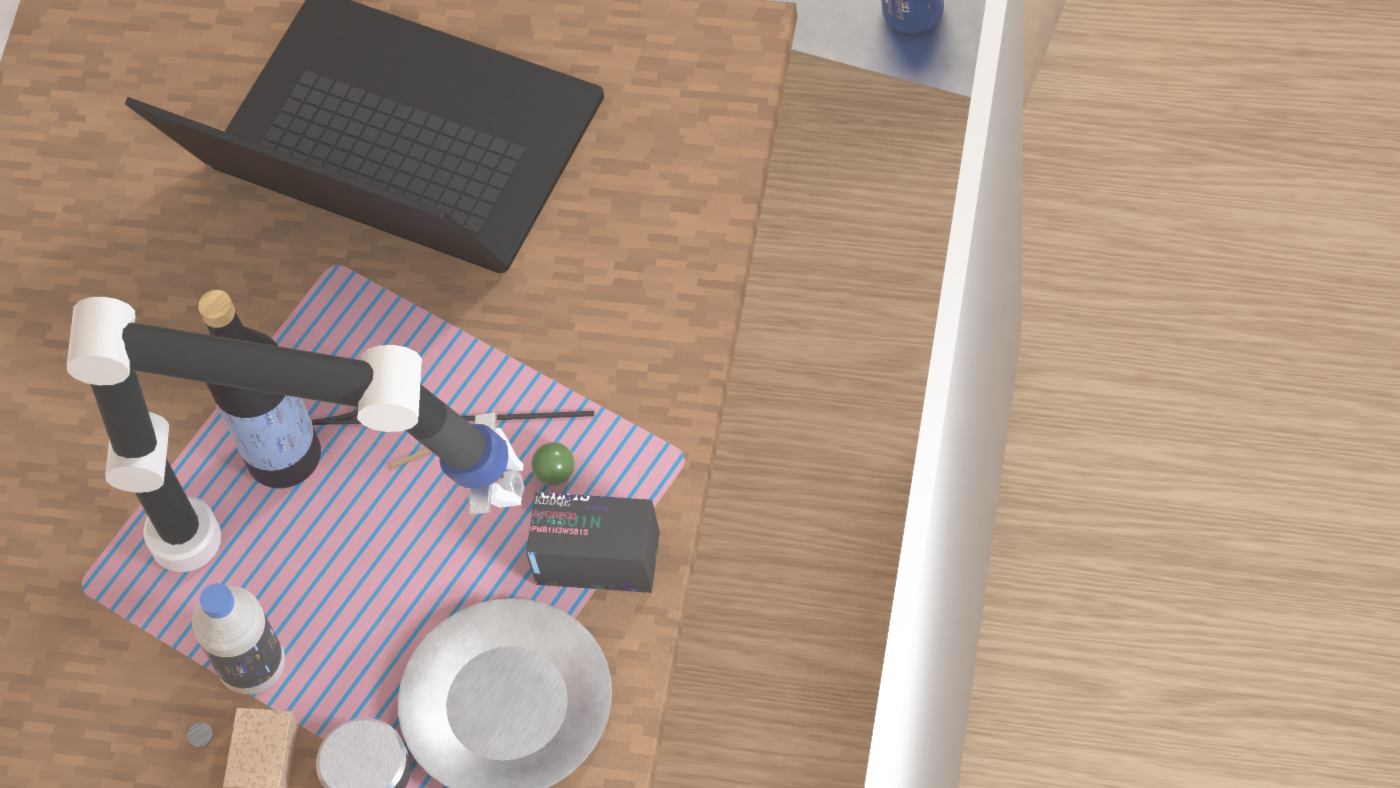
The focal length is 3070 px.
distance from camera to the nut at (512, 483) = 289 cm.
the bottle at (238, 638) depth estimate = 284 cm.
the plate at (505, 696) observed depth = 291 cm.
distance camera to the spot at (816, 785) = 357 cm.
the laptop at (400, 130) depth = 321 cm.
measured depth of the spot at (976, 303) = 301 cm.
depth order the spot at (507, 196) vs the spot at (1282, 313) - farther = The spot at (1282, 313).
